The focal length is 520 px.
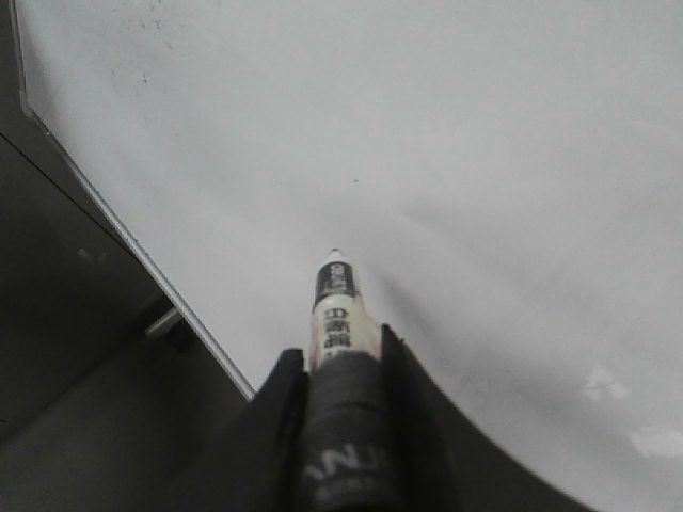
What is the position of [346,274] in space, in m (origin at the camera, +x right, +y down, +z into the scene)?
(0.003, 0.010, 0.170)

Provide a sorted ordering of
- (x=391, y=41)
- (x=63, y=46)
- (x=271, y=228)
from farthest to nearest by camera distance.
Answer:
(x=63, y=46) → (x=271, y=228) → (x=391, y=41)

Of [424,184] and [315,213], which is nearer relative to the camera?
[424,184]

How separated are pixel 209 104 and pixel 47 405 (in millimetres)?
1157

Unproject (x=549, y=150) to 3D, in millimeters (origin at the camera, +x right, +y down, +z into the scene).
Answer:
(79, -35, 198)

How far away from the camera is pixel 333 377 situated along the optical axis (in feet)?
0.316

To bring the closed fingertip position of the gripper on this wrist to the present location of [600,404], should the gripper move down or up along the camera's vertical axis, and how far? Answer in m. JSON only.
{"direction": "down", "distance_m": 0.032}

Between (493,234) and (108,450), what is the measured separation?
1201mm

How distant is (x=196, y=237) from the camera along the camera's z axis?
1.414 feet

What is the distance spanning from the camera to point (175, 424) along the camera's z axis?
46.09 inches

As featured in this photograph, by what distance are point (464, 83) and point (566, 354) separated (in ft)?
0.387

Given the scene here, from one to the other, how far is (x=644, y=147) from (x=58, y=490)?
4.359 ft

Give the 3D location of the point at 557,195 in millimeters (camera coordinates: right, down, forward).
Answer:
(83, -18, 200)

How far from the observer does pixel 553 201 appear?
0.202 metres

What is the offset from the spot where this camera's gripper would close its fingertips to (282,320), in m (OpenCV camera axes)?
(-0.043, 0.022, 0.254)

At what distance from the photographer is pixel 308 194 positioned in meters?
0.310

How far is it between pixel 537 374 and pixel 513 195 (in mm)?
79

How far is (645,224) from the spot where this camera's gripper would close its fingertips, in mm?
126

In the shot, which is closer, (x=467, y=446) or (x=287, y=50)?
(x=467, y=446)

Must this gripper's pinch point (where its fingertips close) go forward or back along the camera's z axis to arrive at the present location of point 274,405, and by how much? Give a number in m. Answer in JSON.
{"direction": "back", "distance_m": 0.030}

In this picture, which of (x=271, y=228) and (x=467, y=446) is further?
(x=271, y=228)

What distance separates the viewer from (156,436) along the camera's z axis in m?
1.165

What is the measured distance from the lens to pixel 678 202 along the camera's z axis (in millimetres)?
171

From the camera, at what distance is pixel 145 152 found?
449mm

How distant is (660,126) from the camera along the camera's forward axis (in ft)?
0.558

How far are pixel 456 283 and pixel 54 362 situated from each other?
1151mm

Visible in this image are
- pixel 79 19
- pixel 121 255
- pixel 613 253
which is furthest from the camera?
pixel 121 255
